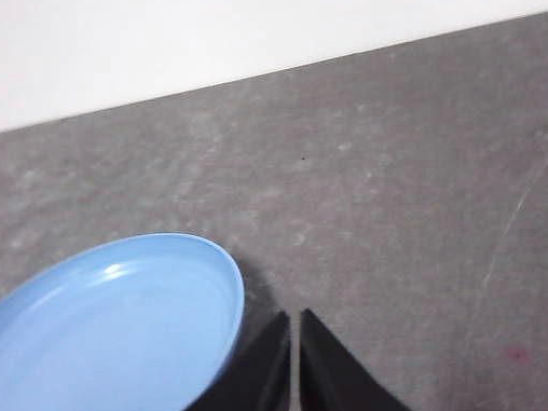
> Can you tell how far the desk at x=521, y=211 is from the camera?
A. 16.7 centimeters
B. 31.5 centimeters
B
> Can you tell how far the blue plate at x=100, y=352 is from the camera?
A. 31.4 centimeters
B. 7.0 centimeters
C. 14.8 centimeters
A
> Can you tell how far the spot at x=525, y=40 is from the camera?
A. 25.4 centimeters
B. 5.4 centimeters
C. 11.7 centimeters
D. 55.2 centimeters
D
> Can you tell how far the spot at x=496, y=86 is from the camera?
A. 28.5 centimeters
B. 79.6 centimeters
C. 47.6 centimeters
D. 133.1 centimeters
C
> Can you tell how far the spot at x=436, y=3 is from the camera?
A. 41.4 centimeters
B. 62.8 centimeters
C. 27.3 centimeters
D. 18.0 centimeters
B
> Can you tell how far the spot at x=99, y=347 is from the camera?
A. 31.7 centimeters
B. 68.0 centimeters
A
